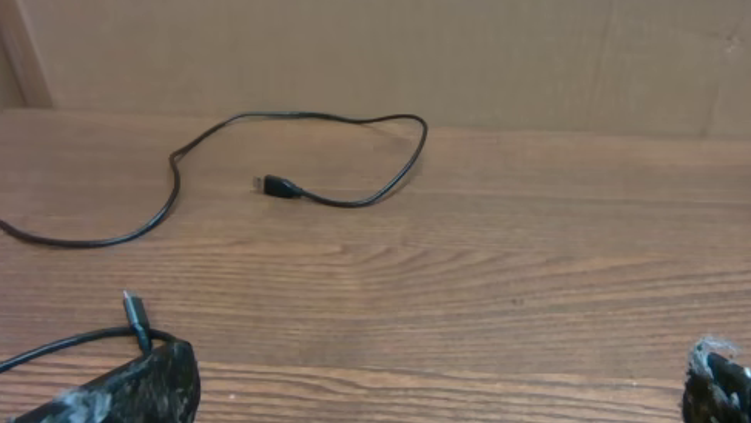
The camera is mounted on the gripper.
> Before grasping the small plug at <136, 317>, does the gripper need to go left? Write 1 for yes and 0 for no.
1
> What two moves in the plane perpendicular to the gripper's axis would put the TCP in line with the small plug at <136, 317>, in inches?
It's 7.7 in left and 5.2 in down in the gripper's frame.
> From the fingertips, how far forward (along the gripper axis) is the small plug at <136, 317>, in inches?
6.9 in ahead.
